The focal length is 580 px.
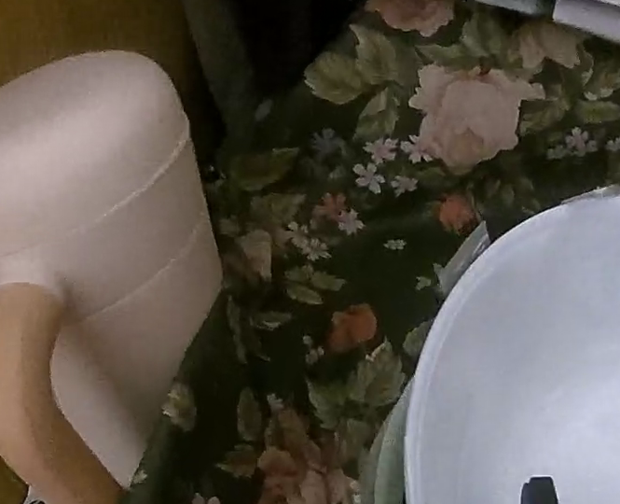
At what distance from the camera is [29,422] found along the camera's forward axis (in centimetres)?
10.7

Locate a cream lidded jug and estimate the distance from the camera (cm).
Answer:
(82, 236), 12.9 cm

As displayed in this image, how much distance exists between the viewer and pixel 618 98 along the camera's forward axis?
24.4cm

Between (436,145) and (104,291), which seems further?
(436,145)

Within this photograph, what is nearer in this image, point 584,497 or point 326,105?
point 584,497

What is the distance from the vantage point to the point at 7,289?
0.118 m

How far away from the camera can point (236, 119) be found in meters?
0.331

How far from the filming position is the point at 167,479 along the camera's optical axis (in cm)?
14.0

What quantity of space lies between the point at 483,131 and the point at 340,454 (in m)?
0.157

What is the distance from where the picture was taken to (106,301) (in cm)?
14.1

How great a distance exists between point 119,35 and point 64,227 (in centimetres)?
13.5

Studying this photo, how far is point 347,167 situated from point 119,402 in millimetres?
157

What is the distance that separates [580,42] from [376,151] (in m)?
0.108

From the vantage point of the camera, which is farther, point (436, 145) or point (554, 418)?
point (436, 145)

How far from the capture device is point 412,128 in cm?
25.6

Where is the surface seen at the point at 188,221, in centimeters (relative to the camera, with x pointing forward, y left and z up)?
(15.8, 3.4, 0.9)

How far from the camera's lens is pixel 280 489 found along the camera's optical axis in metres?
0.185

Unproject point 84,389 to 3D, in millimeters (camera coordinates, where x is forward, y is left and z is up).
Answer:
(154, 67, -35)
